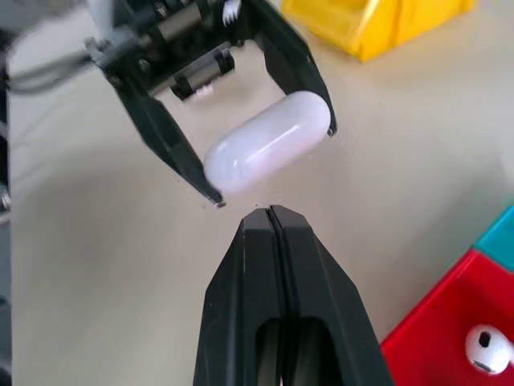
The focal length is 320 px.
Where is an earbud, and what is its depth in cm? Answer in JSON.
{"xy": [490, 351], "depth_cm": 13.5}
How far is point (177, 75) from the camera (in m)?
0.15
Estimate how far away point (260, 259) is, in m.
0.07
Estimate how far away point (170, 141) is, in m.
0.13
